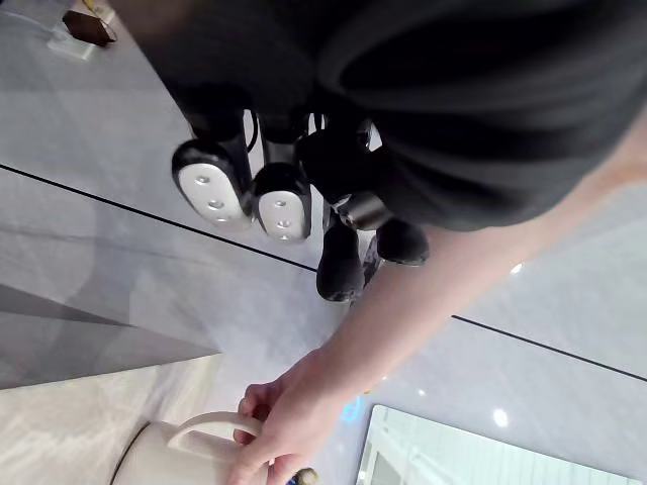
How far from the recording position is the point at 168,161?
590mm

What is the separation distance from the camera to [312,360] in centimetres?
26.1

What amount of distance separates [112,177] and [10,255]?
201mm

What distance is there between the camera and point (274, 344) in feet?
1.803

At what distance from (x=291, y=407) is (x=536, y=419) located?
0.554 m

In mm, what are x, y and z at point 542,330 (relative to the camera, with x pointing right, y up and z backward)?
(405, -149, -589)

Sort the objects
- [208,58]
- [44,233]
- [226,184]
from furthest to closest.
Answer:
[44,233] > [226,184] > [208,58]

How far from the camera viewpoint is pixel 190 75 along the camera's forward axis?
0.229ft

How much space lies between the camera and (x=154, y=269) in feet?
1.770

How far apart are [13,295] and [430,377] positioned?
71.2 cm

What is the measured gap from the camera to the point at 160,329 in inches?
20.48

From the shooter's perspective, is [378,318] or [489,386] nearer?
[378,318]

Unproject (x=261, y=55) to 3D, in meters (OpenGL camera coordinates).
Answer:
(-0.015, 0.041, -0.063)

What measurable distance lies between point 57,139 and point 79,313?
324 millimetres

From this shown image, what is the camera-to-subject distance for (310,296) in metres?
0.582

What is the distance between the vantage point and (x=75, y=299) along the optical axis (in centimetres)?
50.5

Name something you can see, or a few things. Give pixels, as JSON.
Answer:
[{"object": "mug", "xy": [172, 450]}]

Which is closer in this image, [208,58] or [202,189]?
[208,58]
